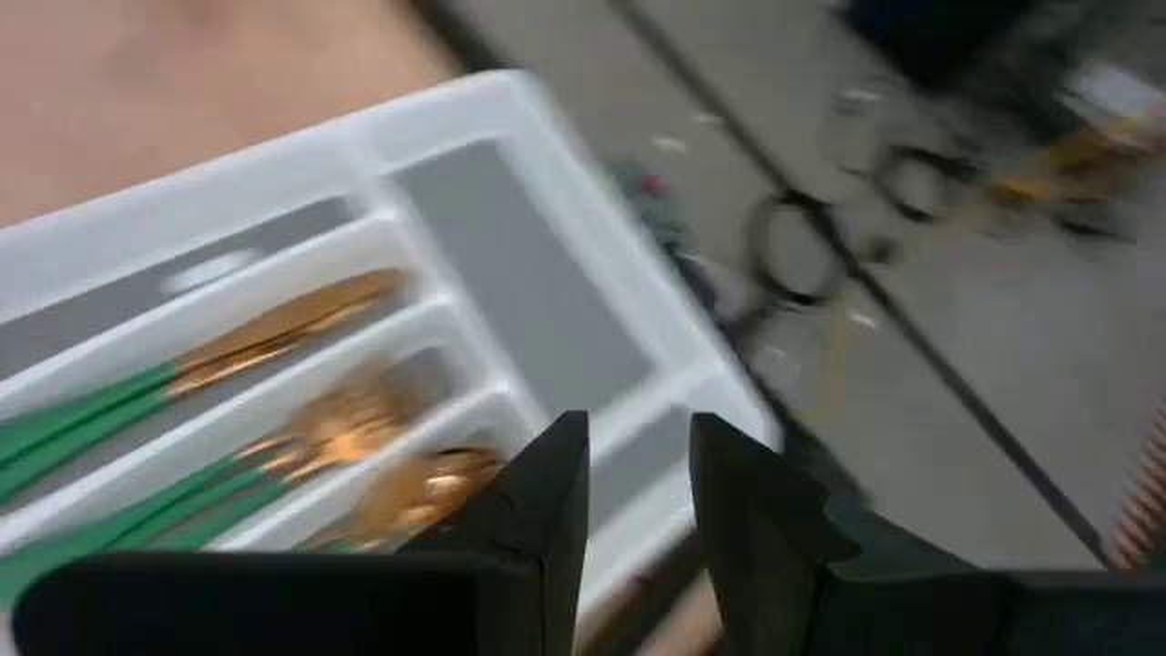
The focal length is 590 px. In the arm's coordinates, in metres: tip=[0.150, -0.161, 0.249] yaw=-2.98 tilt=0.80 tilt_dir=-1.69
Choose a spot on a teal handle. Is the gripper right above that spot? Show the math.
Teal handle: at (30, 429)
Spot straight below the gripper: (484, 532)
Gap right in the image ≈ -0.221 m
Gap up in the image ≈ 0.041 m
Image right, in the arm's axes = (cos(yaw), sin(yaw)) = (cos(-2.98), sin(-2.98)) = (-0.987, -0.161)
Image up, in the arm's axes = (-sin(yaw), cos(yaw)) = (0.161, -0.987)
Move = gap right * image right + gap up * image up = -0.221 * (-0.987, -0.161) + 0.041 * (0.161, -0.987) = (0.225, -0.005) m
Goal = tip + move = (0.150, -0.161) + (0.225, -0.005) = (0.375, -0.166) m
Distance to move = sqrt(0.225^2 + (-0.005)^2) = 0.225 m
Lined up (within 0.02 m)? 0.225 >= 0.02, so no
